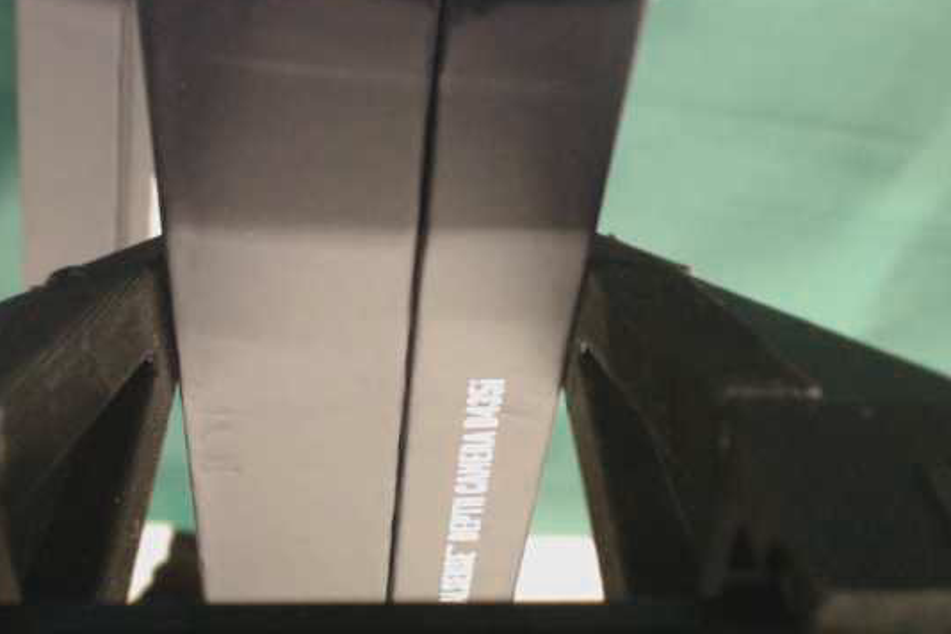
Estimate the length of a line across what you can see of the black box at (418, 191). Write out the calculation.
Physical size ≈ 4.7 cm
Opposite edges: (161, 191), (602, 191)
Size in pixels = 602 - 161 = 441 px
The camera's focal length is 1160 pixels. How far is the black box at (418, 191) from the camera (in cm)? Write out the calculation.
Distance = focal length * physical size / size in pixels = 1160 * 4.7 / 441 = 12.4 cm
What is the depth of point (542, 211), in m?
0.13
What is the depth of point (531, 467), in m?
0.15
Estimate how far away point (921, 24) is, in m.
0.43
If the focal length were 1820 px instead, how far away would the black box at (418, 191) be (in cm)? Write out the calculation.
Distance = focal length * physical size / size in pixels = 1820 * 4.7 / 441 = 19.4 cm
